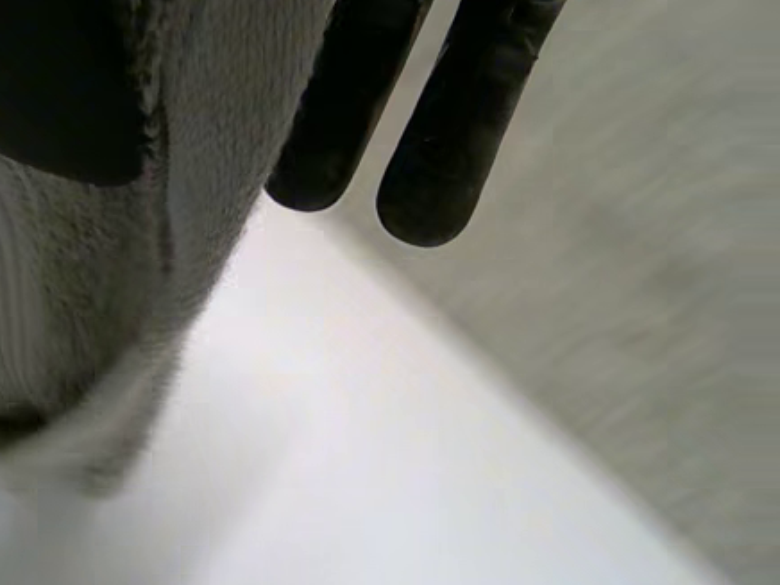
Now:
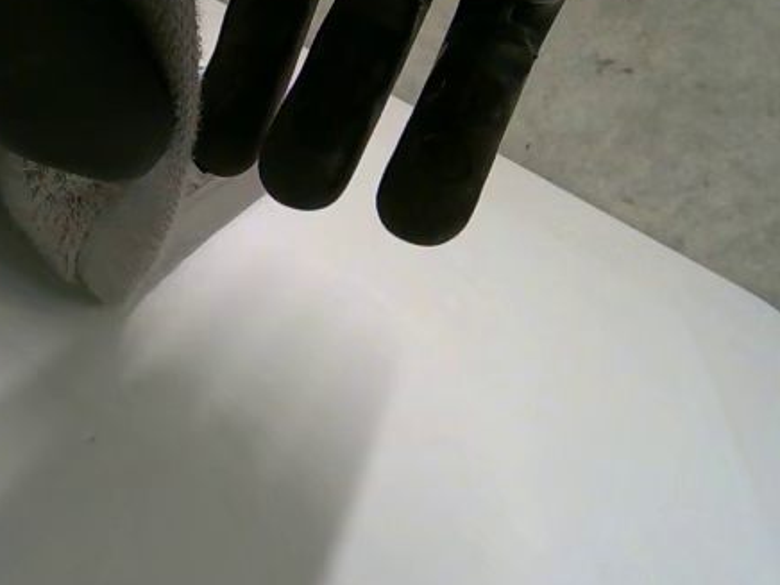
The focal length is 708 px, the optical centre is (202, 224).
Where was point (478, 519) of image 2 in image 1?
out of view
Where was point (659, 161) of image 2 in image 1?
[699, 431]
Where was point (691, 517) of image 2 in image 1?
out of view
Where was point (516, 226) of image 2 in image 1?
[525, 498]
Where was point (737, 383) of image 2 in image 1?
out of view
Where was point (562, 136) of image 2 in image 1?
[602, 375]
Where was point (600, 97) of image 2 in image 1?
[650, 349]
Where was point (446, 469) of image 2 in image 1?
out of view
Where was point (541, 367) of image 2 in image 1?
out of view
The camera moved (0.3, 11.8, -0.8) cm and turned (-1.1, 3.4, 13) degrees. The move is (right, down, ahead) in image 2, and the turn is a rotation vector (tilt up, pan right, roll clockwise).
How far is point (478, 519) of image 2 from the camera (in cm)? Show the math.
Same point in image 1: out of view, so can't triangulate
Depth ~ 21.1 cm
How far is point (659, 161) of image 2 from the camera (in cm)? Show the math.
Same point in image 1: (699, 431)
Lens distortion: small
Without the rotation = (699, 431) rotated by (1.1, -3.4, -13) degrees = (668, 301)
Disparity in y = 301 - 161 = 140 px
Pixels from centre = 301 - 224 = 77 px
Depth = (focal length * move down - pixels from centre * move ahead) / disparity = (708 * 11.8 - 77 * (-0.8)) / 140 = (8354.4 - (-61.6)) / 140 = 8416 / 140 = 60.1 cm
